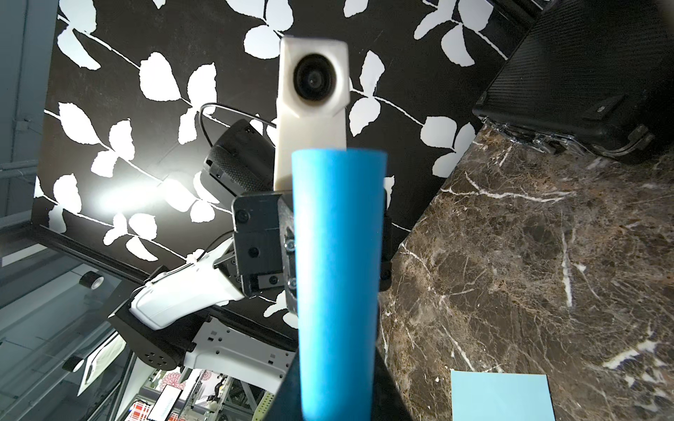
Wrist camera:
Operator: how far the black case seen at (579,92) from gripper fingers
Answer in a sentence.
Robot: The gap between the jaw tips and the black case seen at (579,92) is about 388 millimeters.
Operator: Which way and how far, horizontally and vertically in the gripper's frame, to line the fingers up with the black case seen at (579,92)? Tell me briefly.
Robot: It's 286 millimeters to the right and 86 millimeters up.
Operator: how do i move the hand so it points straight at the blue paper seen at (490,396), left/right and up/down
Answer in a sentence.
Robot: The end effector points straight at the blue paper seen at (490,396) after shifting 183 millimeters to the right and 213 millimeters down.
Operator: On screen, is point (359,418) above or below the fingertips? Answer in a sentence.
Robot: Point (359,418) appears below the fingertips in the photo.
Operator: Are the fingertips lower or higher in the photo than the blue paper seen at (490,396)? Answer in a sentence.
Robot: In the photo, the fingertips appear higher than the blue paper seen at (490,396).
